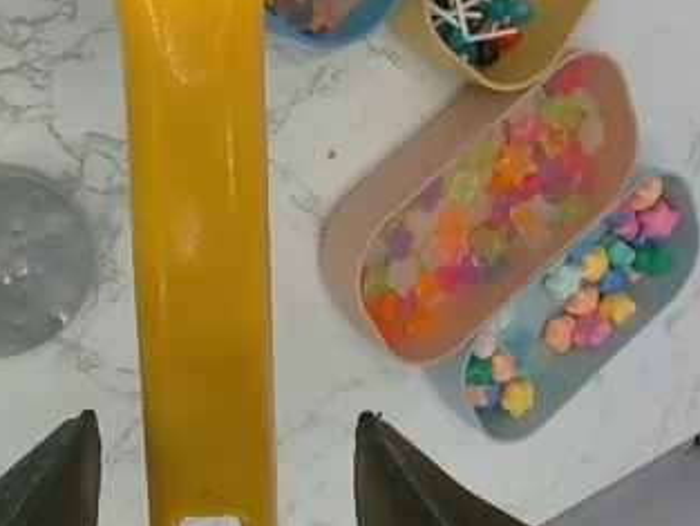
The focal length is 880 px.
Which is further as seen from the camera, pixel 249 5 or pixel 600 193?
pixel 600 193

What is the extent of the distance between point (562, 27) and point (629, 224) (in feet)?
0.529

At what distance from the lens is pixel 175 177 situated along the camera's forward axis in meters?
0.129

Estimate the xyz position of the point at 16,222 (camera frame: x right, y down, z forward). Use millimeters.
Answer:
(-141, -17, 359)

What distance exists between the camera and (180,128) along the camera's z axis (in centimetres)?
12.8

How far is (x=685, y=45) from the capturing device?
571 mm

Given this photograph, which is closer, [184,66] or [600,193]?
[184,66]

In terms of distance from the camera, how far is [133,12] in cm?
13.0

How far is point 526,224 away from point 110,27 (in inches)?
10.13

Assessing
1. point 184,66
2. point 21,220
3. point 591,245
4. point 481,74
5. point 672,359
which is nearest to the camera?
point 184,66

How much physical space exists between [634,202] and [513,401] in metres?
0.139

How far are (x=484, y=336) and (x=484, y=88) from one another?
0.140 meters

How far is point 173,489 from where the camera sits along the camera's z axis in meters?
0.139

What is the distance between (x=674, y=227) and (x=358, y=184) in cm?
22.5

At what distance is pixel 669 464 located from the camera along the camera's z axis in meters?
0.795

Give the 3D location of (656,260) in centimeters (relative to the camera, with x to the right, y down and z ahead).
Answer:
(19.0, 0.0, 57.6)

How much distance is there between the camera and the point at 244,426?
5.47 inches

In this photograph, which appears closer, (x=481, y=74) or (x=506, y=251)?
(x=481, y=74)

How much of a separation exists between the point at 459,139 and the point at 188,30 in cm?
32.6

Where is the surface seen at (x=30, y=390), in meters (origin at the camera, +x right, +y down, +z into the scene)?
(-0.152, 0.060, 0.399)

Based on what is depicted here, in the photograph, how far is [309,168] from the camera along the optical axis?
17.60 inches

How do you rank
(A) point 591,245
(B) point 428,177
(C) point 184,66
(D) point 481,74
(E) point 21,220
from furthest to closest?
1. (A) point 591,245
2. (D) point 481,74
3. (B) point 428,177
4. (E) point 21,220
5. (C) point 184,66

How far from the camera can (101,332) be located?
1.344 feet
